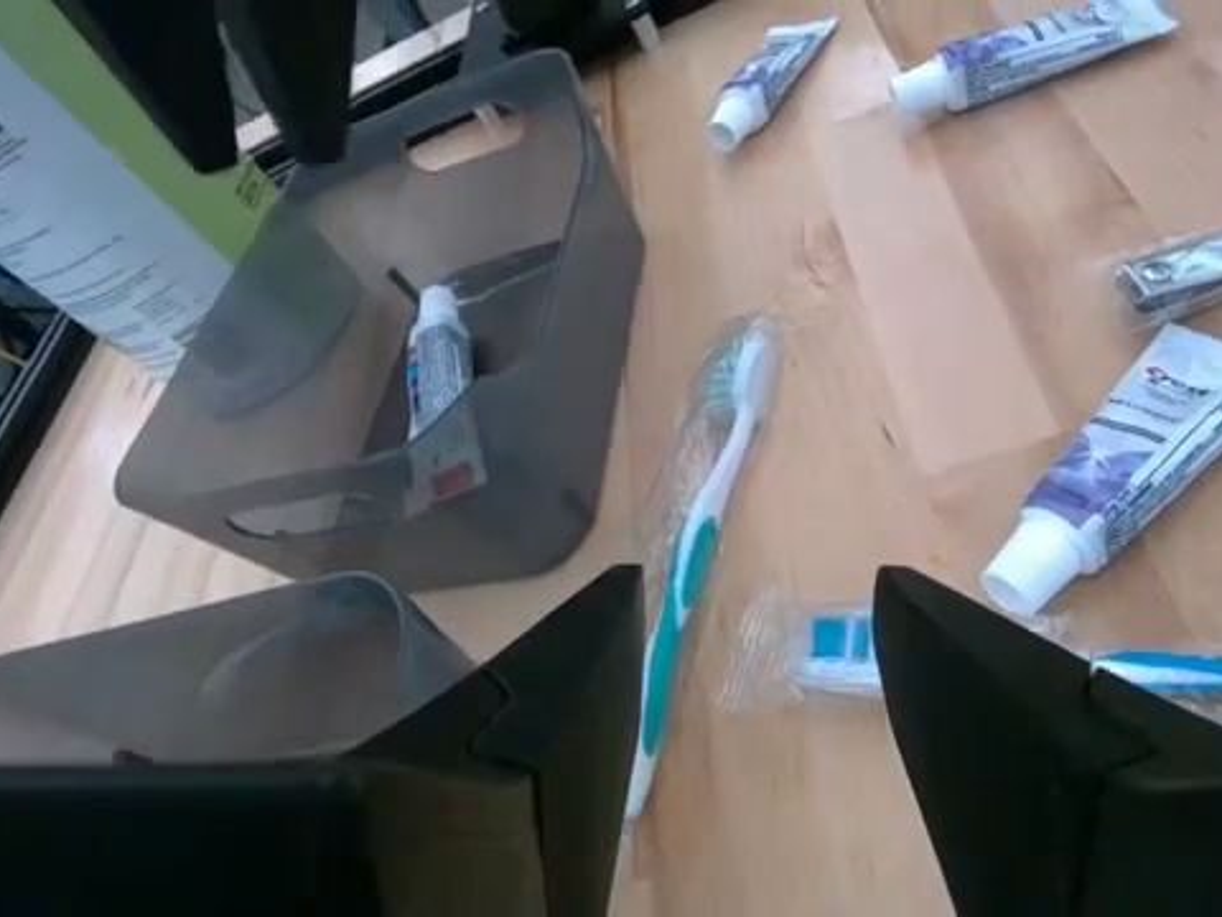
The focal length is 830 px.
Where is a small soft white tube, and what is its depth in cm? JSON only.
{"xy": [1200, 385], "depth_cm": 21.4}
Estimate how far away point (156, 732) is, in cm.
25.9
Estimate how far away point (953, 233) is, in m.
0.289
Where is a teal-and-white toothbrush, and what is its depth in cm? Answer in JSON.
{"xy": [737, 380], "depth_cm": 27.3}
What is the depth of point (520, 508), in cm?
25.1
